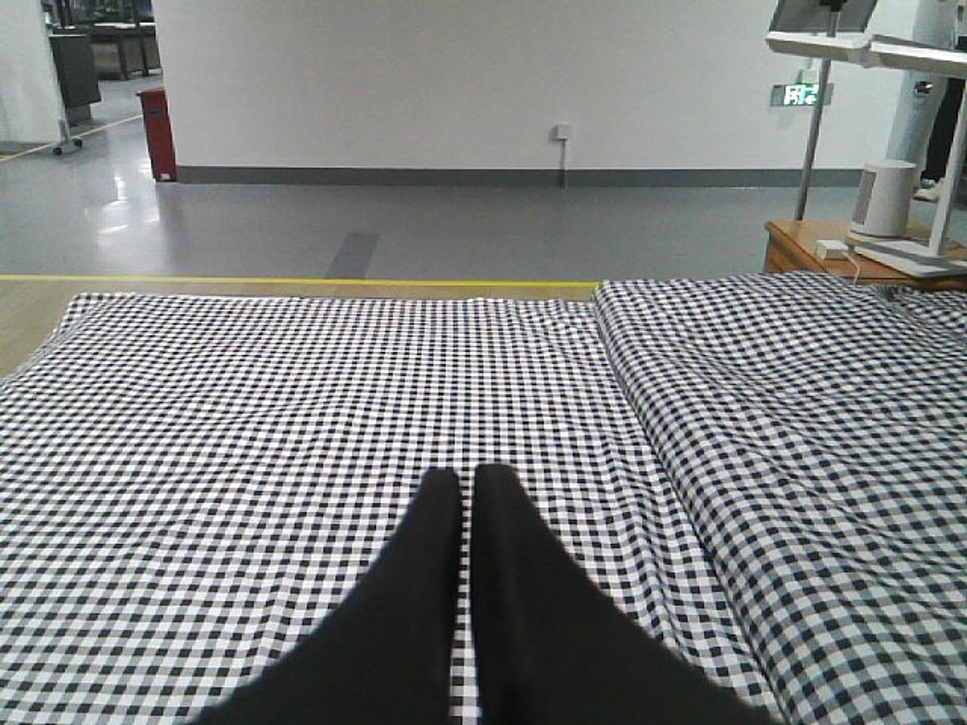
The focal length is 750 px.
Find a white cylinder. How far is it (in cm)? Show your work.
Location: (881, 212)
Endpoints: (876, 236), (889, 160)
Size in the image = √((889 − 876)² + (236 − 160)²) = 77 px
Real size ≈ 17.9 cm
Distance from the camera = focal length × real size ÷ size in the image = 750 × 17.9 ÷ 77 = 174.4 cm
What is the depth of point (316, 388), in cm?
112.3
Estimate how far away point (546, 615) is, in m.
0.076
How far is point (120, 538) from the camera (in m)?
0.802
